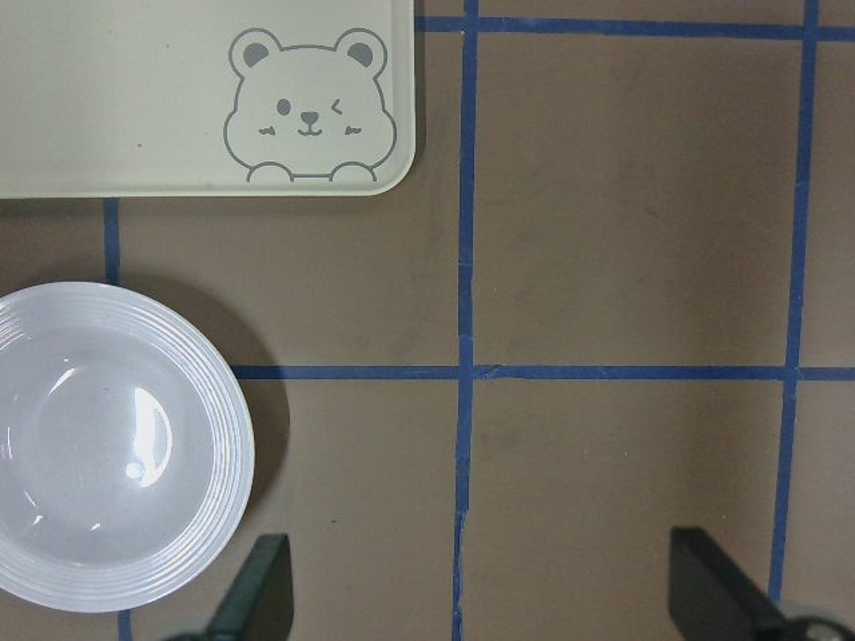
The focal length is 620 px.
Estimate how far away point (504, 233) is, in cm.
43.3
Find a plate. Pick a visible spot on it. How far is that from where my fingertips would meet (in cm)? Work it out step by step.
Where the fingertips would meet: at (475, 544), depth ≈ 16.0 cm
Plate: at (128, 450), depth ≈ 43.4 cm
Ahead = object depth - fingertip depth = 43.4 - 16.0 = 27.4 cm
Right of the fingertips ≈ -22.2 cm
Down from the fingertips ≈ 3.3 cm
Total distance = sqrt(ahead^2 + right^2 + down^2) = sqrt(27.4^2 + (-22.2)^2 + 3.3^2) = 35.4 cm
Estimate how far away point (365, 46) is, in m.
0.416
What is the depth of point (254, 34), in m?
0.412
